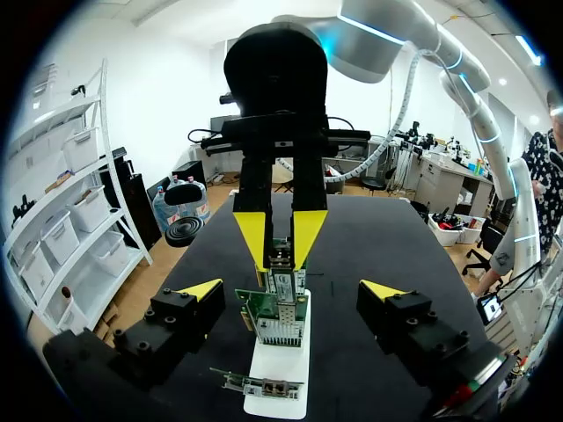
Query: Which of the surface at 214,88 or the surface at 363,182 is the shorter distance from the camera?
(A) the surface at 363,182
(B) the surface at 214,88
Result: A
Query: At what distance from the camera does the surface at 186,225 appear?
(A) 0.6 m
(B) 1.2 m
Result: B
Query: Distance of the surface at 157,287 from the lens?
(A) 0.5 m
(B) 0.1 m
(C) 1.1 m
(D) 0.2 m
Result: C
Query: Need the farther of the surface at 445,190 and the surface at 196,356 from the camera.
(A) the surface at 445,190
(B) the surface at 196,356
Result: A
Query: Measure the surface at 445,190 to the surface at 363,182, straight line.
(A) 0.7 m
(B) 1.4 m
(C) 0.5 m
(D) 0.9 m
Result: D
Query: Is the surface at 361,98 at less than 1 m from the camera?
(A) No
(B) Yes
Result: A
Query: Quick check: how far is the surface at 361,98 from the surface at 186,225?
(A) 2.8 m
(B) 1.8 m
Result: A
